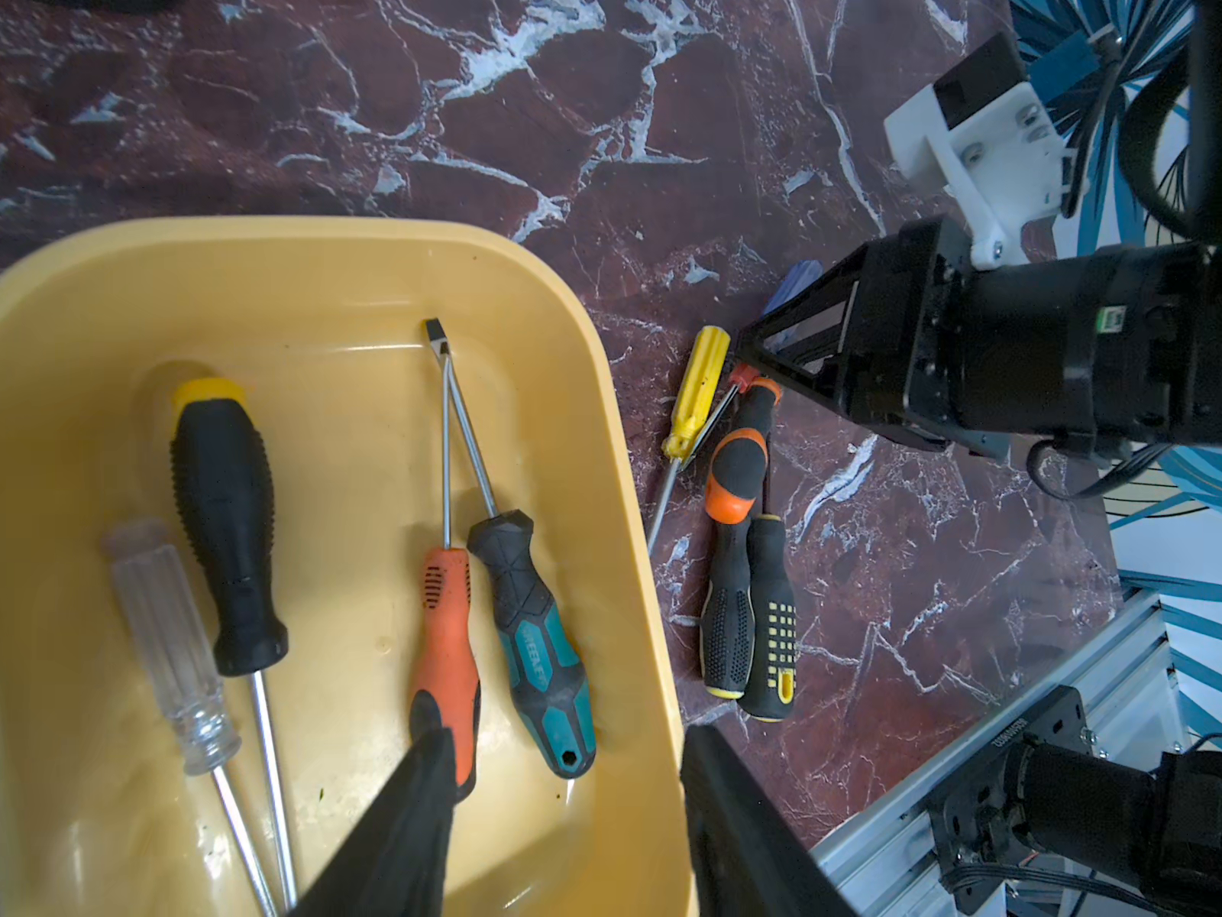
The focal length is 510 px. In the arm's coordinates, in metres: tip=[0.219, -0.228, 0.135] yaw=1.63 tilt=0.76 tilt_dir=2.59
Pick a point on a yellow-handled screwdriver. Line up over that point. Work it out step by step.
Yellow-handled screwdriver: pixel (713, 341)
Where the gripper would land: (433, 642)
Offset right in the image ≈ 0.138 m
Offset up in the image ≈ 0.125 m
Image right, in the arm's axes = (cos(yaw), sin(yaw)) = (cos(1.63), sin(1.63)) = (-0.059, 0.998)
Image up, in the arm's axes = (-sin(yaw), cos(yaw)) = (-0.998, -0.059)
Move = offset right · image right + offset up · image up = 0.138 · (-0.059, 0.998) + 0.125 · (-0.998, -0.059) = (-0.133, 0.130) m
New position = tip + move = (0.219, -0.228) + (-0.133, 0.130) = (0.086, -0.098) m
Length of the move = √((-0.133)² + 0.130²) = 0.186 m
Lined up to begin with (within 0.02 m)? 0.186 ≥ 0.02, so no
